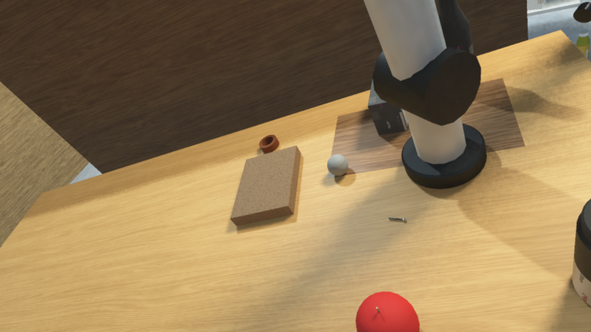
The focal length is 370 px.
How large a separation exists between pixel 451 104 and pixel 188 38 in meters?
0.88

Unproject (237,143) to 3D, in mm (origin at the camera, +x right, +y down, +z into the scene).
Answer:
(-157, -60, 1012)

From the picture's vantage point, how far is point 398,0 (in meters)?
0.44

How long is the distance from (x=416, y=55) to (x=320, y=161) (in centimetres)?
36.9

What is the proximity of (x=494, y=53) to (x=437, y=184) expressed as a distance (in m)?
0.40

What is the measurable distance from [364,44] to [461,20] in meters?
0.45

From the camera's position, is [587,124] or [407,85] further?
[587,124]

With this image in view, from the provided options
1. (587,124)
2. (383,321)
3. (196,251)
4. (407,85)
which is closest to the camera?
(383,321)

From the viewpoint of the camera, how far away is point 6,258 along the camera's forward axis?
44.08 inches

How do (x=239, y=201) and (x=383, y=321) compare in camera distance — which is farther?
(x=239, y=201)

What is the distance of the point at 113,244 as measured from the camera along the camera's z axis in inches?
36.63

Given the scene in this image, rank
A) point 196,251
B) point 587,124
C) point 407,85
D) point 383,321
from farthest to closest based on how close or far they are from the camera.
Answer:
point 196,251, point 587,124, point 407,85, point 383,321

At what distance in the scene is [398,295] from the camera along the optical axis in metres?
0.48

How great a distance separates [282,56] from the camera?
115.2cm

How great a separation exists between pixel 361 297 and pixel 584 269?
27.8 cm

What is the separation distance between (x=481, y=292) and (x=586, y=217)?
0.17m

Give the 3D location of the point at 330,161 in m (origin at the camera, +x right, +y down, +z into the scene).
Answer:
(0.069, -0.010, 0.738)

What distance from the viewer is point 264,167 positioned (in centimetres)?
83.8

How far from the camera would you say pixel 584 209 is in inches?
14.82

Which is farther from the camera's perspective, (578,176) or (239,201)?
(239,201)

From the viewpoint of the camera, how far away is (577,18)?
64.2cm

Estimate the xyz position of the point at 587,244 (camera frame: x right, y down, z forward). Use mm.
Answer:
(290, 78, 370)

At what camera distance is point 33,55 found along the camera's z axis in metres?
1.23
